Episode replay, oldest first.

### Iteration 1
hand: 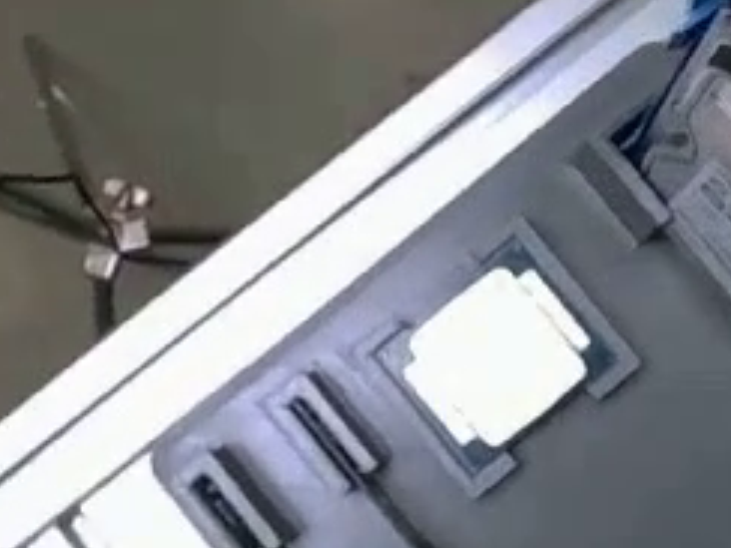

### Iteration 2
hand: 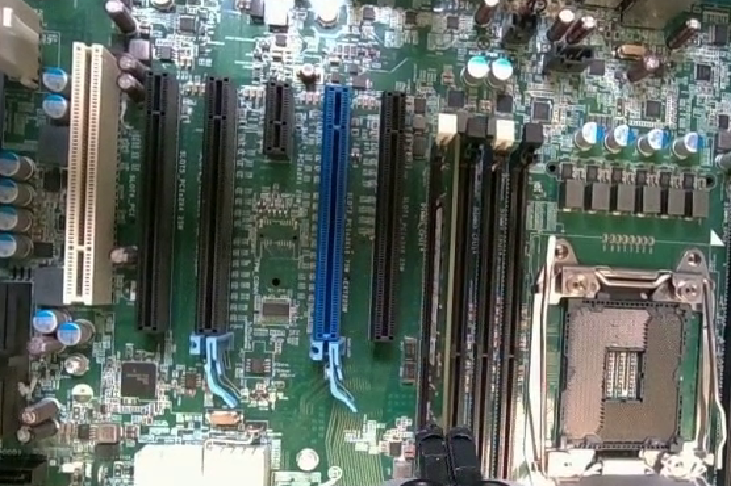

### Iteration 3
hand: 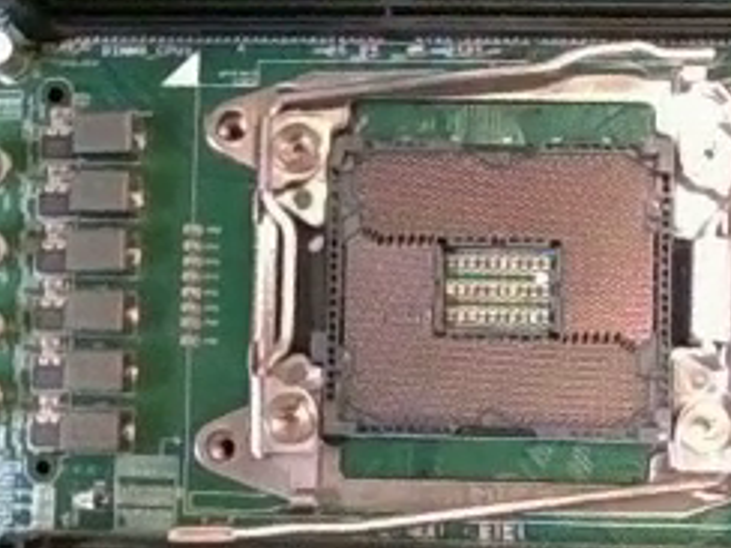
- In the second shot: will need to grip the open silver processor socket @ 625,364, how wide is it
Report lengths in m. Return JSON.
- {"result_m": 0.075}
